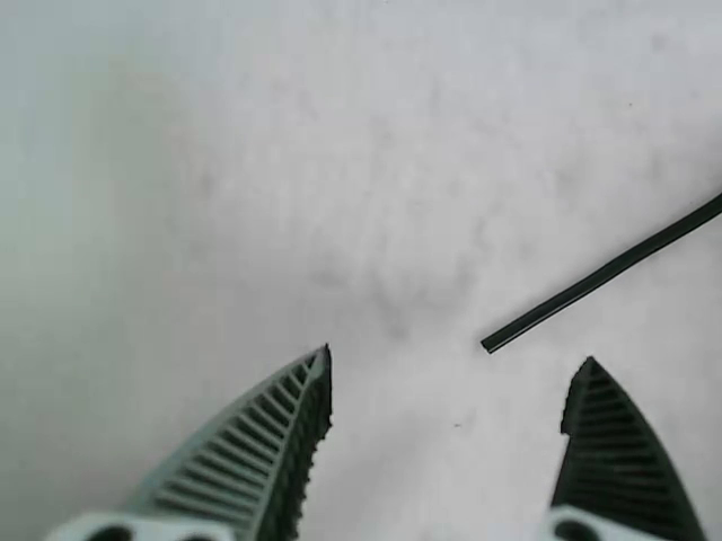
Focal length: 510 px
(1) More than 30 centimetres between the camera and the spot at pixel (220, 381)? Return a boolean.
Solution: false
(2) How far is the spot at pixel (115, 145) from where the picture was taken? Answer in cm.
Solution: 18.9
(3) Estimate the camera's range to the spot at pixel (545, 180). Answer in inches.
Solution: 6.6
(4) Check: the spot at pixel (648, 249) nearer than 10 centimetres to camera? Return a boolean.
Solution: false
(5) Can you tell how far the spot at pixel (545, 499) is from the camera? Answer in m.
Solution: 0.153
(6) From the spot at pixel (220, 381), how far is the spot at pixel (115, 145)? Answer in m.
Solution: 0.096
